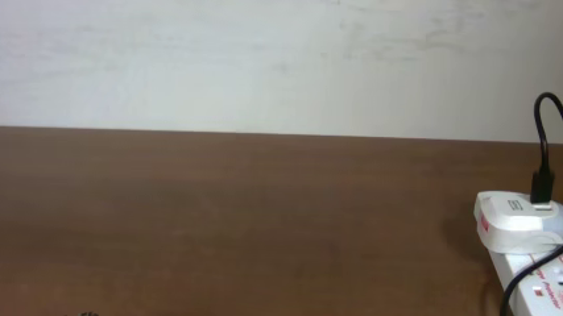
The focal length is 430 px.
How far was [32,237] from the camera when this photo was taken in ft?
1.406

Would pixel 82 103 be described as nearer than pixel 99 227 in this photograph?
No

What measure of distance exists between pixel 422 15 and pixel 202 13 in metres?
0.283

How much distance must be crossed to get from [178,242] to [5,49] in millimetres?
438

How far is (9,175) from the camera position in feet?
1.808

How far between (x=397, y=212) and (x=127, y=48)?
0.429m

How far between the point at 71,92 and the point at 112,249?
342 millimetres

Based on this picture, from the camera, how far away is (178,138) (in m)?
0.636

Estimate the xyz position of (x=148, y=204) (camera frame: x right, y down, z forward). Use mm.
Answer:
(-143, 52, 475)

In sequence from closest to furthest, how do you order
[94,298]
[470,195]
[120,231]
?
[94,298] < [120,231] < [470,195]

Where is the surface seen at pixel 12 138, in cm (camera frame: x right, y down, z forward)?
(-39.4, -2.7, 66.2)

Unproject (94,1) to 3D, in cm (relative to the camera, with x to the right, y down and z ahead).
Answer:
(-24.4, -20.4, 59.3)

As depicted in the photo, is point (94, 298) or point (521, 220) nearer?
point (521, 220)

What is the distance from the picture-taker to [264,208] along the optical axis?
1.505 ft

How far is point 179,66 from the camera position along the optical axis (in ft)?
2.014

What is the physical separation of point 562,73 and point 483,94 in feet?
0.334

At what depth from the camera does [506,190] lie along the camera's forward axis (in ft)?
1.547

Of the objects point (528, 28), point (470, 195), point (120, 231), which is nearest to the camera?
point (120, 231)

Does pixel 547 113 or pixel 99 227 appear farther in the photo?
pixel 547 113

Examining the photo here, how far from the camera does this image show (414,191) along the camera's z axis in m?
0.477

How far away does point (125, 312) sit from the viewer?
13.08 inches

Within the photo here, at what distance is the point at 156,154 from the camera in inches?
23.28

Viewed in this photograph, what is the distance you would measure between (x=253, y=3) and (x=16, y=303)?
16.46 inches
